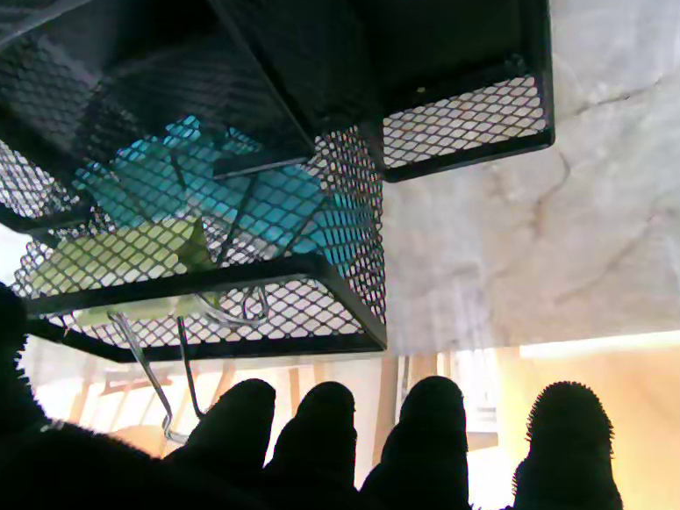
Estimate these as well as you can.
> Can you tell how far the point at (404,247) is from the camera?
around 286 millimeters
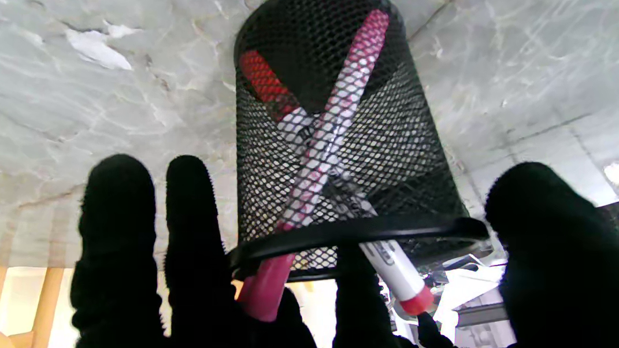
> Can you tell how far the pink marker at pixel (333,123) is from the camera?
around 102 millimeters
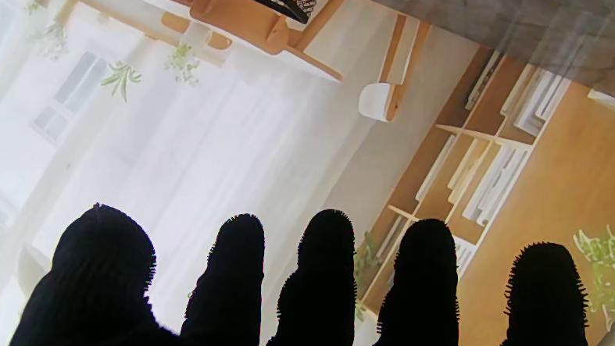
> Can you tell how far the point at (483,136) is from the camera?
around 491 millimeters
